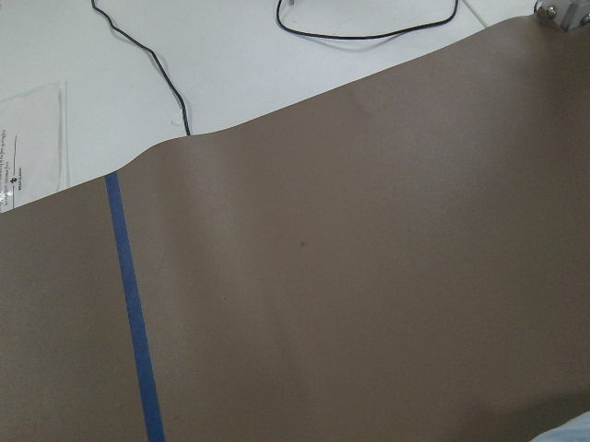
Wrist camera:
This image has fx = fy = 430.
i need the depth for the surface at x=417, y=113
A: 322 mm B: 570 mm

A

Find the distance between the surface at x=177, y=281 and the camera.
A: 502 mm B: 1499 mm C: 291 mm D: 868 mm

C

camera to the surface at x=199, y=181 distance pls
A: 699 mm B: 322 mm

B

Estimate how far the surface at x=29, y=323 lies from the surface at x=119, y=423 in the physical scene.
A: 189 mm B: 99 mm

B

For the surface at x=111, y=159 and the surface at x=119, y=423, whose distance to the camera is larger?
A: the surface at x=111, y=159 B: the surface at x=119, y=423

A

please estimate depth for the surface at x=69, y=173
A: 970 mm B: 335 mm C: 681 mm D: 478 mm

D

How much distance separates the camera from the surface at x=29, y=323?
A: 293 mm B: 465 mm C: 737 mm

A

